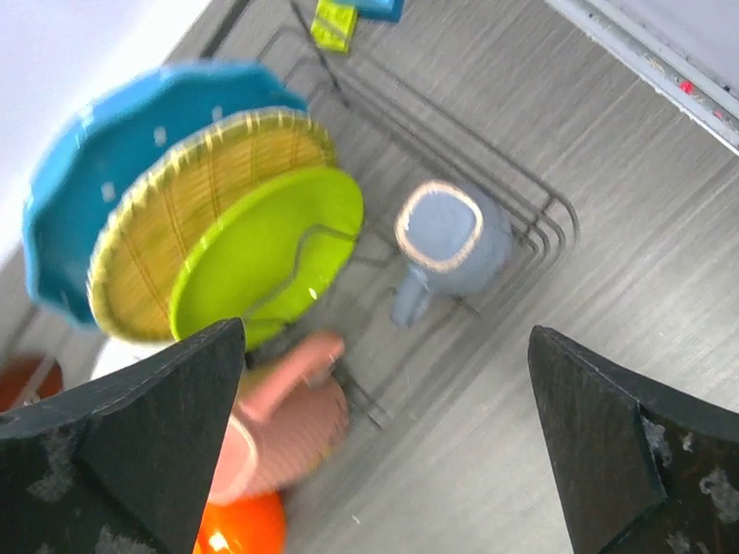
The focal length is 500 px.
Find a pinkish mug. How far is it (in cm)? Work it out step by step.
Position in the image: (289, 421)
Edge pixels: (269, 491), (314, 333)
Span in the image = √((314 − 269)² + (491 − 333)²) = 164 px
Physical span ≈ 9.8 cm
Depth = focal length × physical span ÷ span in the image = 500 × 9.8 ÷ 164 = 29.9 cm
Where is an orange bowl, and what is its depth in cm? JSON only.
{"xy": [244, 525], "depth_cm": 34.5}
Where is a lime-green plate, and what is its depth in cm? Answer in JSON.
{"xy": [237, 282], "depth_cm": 30.2}
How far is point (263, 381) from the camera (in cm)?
29.7
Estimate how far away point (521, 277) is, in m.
0.357
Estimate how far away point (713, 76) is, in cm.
32.7
